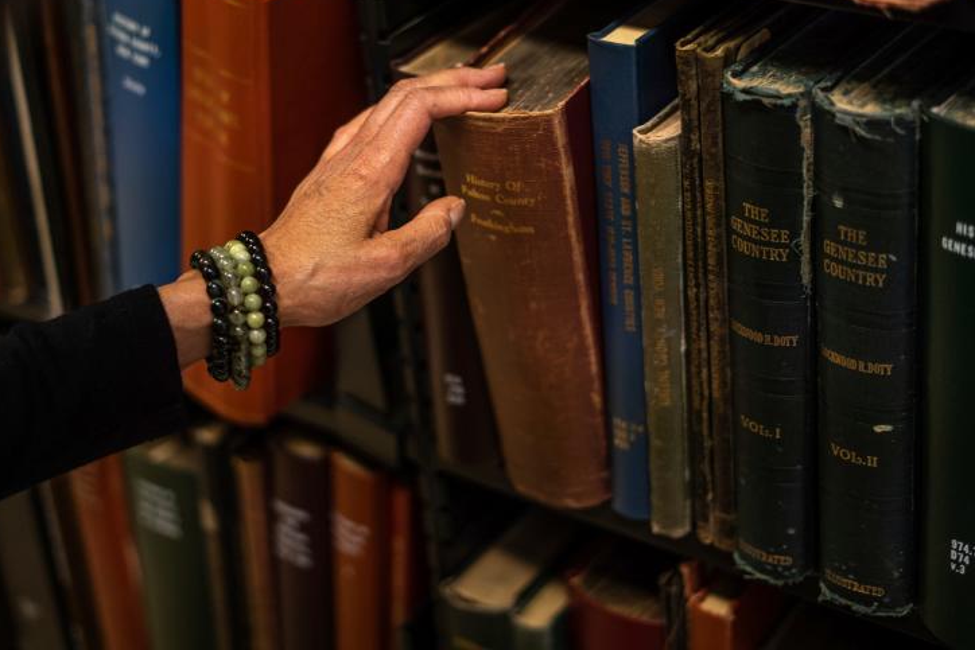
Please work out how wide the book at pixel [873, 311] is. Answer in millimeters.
49

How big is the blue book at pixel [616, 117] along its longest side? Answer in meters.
0.264

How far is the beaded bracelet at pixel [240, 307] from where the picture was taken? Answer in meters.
1.175

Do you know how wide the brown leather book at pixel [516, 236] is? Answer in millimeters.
69

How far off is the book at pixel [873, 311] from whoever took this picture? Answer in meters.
1.075

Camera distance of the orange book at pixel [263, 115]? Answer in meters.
1.251

